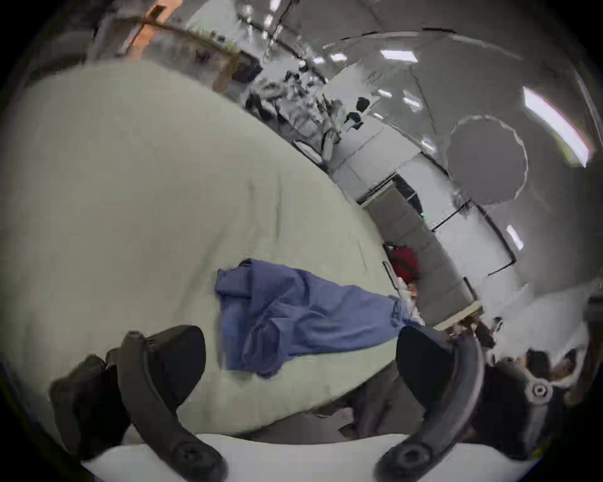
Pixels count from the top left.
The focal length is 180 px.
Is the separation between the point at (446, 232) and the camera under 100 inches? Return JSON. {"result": false}
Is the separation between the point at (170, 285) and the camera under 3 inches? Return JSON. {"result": false}
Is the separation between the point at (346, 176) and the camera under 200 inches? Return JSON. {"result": true}
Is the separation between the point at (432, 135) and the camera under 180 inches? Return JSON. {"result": false}
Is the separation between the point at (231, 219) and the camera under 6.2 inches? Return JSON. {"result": false}
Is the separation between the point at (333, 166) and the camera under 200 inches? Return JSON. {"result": true}
